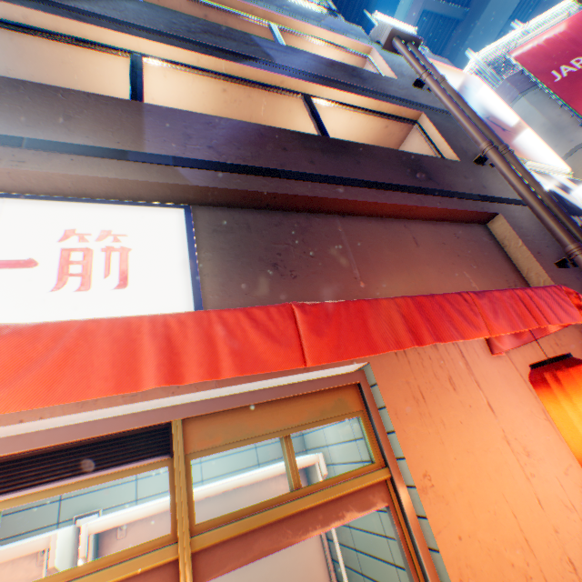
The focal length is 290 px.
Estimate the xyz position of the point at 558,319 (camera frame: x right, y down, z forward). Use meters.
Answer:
(2.04, 0.22, 2.21)

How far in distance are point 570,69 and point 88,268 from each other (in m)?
15.4

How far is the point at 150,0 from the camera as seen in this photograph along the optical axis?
6.01 metres

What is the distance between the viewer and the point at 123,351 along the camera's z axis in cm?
114

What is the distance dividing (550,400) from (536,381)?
0.16 m

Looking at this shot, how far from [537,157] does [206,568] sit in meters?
9.38

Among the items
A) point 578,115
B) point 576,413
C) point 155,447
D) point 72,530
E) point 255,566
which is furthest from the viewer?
point 578,115

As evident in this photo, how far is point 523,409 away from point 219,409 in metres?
2.99

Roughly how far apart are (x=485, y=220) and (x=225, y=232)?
4637 mm

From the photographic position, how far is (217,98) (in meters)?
5.16

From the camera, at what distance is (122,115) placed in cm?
326

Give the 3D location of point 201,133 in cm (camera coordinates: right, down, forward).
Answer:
(-109, -193, 355)

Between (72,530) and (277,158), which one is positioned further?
(277,158)

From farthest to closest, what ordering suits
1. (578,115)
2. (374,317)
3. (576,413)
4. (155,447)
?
(578,115)
(576,413)
(155,447)
(374,317)

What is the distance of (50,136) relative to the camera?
279 cm

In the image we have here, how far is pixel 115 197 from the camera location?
296 centimetres

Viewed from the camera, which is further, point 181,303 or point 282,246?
point 282,246

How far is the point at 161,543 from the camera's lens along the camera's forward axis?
1.73 meters

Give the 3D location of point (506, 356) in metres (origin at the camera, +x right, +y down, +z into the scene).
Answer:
(2.41, 0.74, 3.25)

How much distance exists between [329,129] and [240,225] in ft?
13.7

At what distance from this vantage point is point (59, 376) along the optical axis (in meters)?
1.03

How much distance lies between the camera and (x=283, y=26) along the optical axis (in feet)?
22.7

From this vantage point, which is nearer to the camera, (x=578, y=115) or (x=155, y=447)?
(x=155, y=447)
